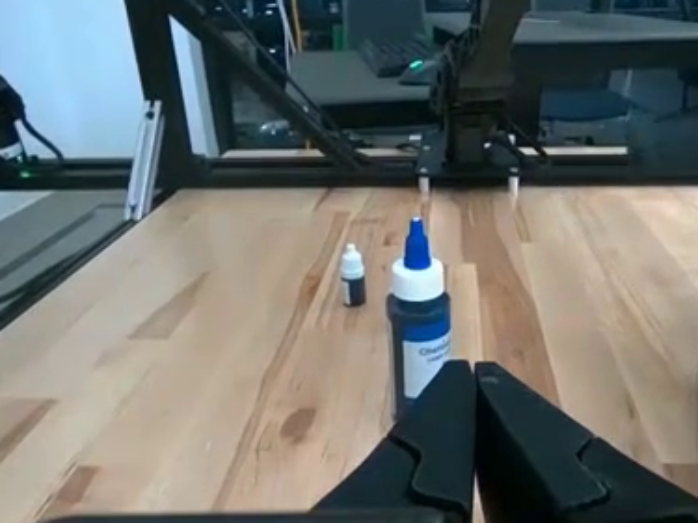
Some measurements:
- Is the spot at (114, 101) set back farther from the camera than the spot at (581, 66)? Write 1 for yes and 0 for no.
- 1
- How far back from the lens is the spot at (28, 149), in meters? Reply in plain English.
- The distance from the camera to the spot at (28, 149) is 0.88 m.
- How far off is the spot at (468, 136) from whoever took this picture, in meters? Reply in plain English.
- The spot at (468, 136) is at a depth of 0.71 m.
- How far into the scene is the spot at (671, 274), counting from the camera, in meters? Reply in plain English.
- Judging by eye, the spot at (671, 274) is 0.49 m from the camera.
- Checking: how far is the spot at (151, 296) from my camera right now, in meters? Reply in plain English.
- From the viewpoint of this photo, the spot at (151, 296) is 0.52 m away.
